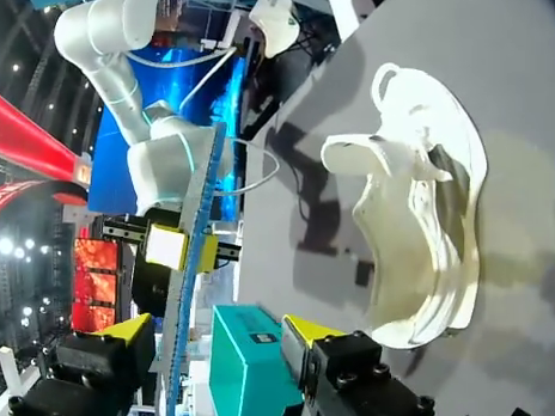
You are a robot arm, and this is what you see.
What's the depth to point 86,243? 4981 millimeters.
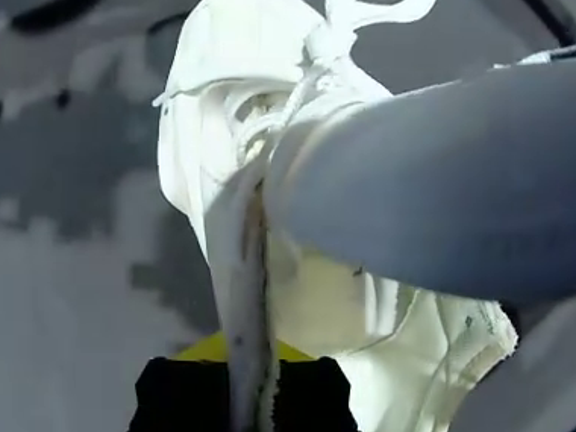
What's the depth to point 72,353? 169 millimeters.
